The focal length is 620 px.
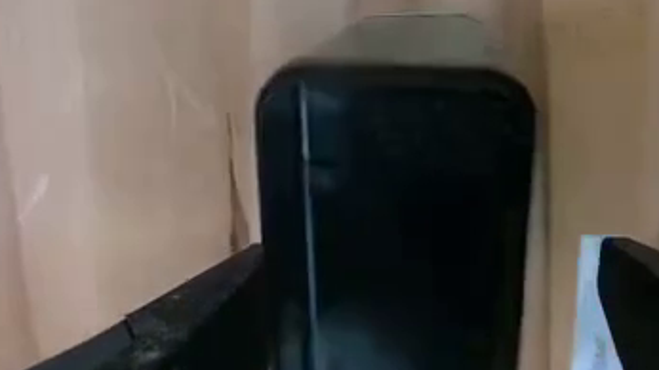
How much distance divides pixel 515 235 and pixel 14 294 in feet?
0.534

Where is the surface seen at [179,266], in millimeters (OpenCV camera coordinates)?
(-40, 22, 172)

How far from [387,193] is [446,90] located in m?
0.013

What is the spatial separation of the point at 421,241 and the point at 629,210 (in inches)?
3.92

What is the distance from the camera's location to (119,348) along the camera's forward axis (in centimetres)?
6.9

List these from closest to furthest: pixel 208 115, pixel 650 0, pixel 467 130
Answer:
pixel 467 130, pixel 650 0, pixel 208 115

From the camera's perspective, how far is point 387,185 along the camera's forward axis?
0.067 metres

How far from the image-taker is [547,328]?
0.160m

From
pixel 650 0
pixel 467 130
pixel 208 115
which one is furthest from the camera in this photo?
pixel 208 115

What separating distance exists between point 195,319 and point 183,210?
0.094 metres

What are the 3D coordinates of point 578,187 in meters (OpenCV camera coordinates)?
(0.060, 0.001, 0.145)

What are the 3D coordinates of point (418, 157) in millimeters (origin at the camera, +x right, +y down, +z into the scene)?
(10, -3, 65)

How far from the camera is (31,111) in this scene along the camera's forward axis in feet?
0.537

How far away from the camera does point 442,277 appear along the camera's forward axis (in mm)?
69

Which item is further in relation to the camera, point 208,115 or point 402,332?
point 208,115

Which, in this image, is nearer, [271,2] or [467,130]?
[467,130]

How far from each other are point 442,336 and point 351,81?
0.031 metres

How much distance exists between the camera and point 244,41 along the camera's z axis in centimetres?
14.8

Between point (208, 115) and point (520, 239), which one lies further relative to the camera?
point (208, 115)

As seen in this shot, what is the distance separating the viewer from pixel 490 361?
0.071 metres

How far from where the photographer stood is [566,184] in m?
0.146

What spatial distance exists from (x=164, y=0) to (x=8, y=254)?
0.087 metres

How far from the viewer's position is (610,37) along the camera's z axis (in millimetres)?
133
